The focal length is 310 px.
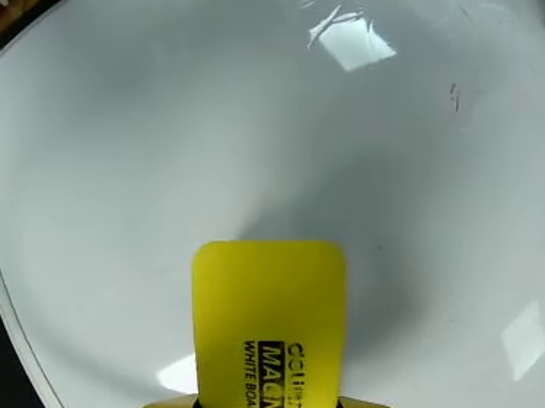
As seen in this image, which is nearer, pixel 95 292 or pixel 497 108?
pixel 95 292

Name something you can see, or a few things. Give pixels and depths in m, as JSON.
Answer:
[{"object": "eraser", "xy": [270, 350], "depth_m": 0.080}]

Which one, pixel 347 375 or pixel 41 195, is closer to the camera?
pixel 347 375

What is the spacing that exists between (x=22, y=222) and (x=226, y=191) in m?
0.146

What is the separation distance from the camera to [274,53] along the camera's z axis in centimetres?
18.5

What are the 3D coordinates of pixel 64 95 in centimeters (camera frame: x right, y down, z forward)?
(-15.1, -9.0, 18.2)

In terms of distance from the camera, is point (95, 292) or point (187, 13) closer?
point (95, 292)

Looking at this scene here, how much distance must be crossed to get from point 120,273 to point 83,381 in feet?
0.240

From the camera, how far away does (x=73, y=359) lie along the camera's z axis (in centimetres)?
13.8

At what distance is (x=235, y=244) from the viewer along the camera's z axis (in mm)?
87

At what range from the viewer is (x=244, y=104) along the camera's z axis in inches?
6.88

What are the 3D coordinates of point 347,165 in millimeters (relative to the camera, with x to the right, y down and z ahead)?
(41, -22, 166)

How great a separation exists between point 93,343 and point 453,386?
21.6 centimetres

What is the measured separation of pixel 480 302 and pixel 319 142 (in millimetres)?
135

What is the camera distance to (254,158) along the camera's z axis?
16.6cm

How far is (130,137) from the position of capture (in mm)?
171

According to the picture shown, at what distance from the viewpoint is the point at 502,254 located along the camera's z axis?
154mm

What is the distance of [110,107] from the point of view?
0.177 m
